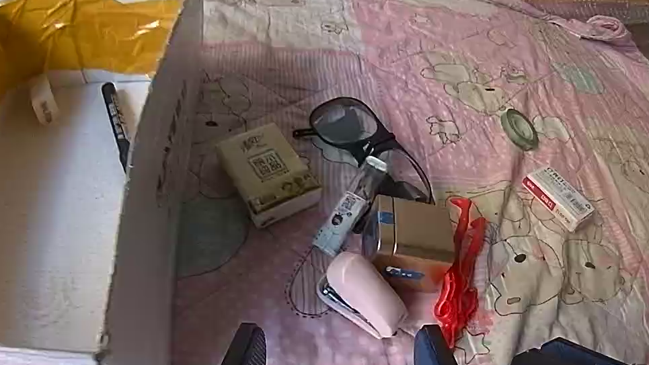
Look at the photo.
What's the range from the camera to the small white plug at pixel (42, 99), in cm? 29.7
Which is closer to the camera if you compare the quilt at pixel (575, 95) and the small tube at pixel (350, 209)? small tube
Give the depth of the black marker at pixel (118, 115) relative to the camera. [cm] 32.3
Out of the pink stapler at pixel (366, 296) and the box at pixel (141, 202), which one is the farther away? pink stapler
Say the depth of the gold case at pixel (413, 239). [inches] 10.2
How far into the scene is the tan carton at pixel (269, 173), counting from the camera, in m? 0.294
